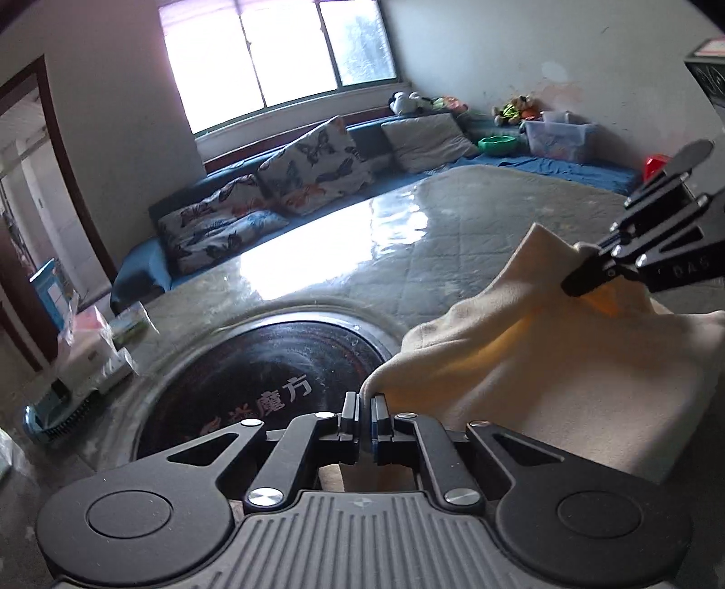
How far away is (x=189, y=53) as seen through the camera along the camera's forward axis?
1790 millimetres

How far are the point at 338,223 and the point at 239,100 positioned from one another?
8.375 ft

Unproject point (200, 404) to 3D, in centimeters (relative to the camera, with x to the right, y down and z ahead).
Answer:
(-13.5, 7.3, 25.0)

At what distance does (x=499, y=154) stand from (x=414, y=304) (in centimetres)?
207.5

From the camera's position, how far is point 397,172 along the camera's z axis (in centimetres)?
207.3

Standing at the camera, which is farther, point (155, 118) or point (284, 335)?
point (155, 118)

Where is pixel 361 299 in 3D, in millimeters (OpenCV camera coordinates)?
(-1, -16, 315)

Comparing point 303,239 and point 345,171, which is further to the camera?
point 345,171

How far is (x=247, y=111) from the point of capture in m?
2.297

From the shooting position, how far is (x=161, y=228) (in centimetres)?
157.6

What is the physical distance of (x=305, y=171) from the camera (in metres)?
1.798

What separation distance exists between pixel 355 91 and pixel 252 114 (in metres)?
0.930

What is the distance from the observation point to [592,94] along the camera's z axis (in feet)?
4.416

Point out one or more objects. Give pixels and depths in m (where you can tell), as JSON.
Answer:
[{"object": "round dark inset plate", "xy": [263, 376], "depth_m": 0.262}, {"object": "cream garment", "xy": [544, 363], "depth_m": 0.180}, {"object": "bright window", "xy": [277, 55]}, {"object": "table", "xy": [408, 254], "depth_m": 0.369}, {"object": "blue bench", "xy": [145, 267], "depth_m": 1.131}]

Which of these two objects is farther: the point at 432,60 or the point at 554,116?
the point at 432,60

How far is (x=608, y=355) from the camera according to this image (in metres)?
0.173

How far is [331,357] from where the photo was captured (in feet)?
0.853

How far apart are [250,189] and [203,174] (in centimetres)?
36.9
